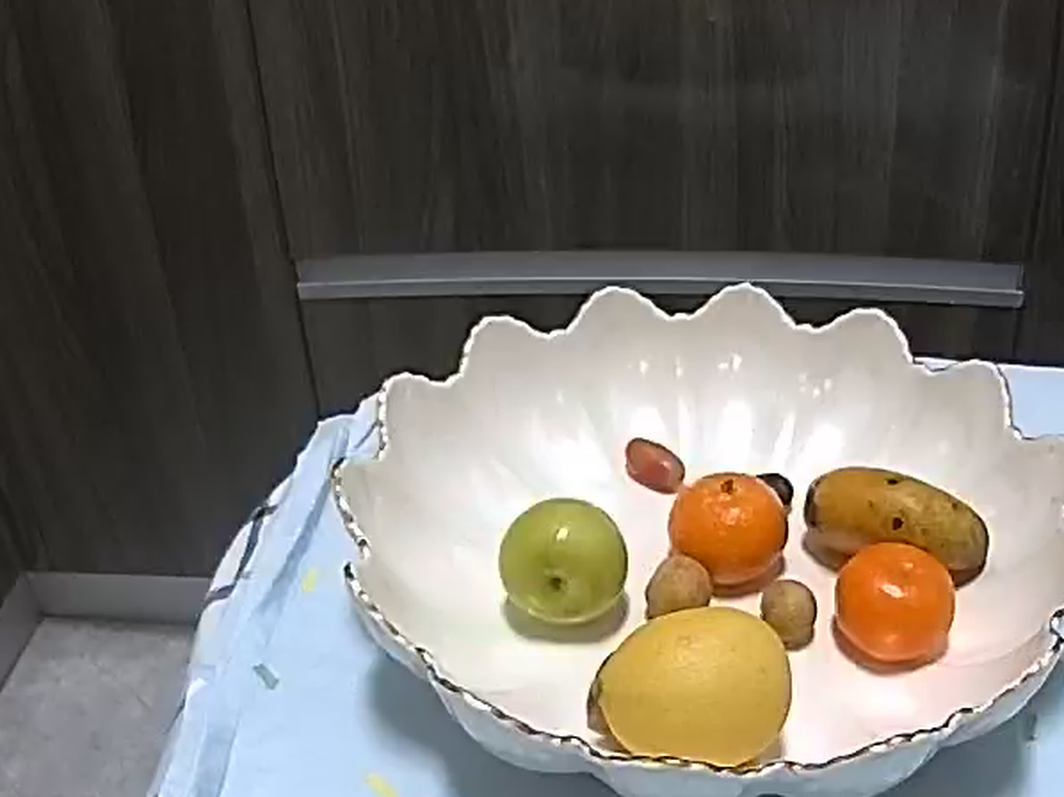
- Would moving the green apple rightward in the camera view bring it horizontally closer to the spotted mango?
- Yes
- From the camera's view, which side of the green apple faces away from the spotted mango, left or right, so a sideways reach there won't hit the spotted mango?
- Left
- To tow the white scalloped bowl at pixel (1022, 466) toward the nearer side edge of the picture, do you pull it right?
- Yes
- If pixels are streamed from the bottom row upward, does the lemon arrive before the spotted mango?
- Yes
